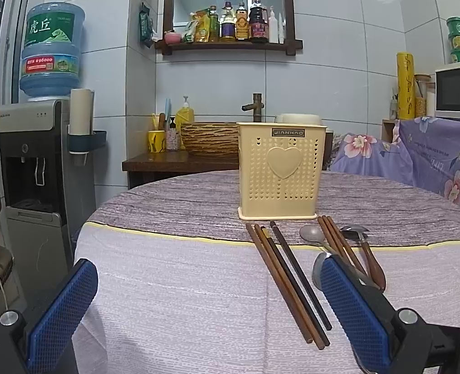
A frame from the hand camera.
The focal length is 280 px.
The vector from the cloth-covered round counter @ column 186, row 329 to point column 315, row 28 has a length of 1.551 m.
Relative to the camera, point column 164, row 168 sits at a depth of 1.031 m.
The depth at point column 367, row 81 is 1.350 m.
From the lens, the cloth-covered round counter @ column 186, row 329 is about 0.201 m away.
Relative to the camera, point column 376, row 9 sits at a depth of 1.231 m.
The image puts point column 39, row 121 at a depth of 0.775 m.
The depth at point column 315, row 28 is 1.294 m.
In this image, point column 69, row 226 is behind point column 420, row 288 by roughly 0.685 m.
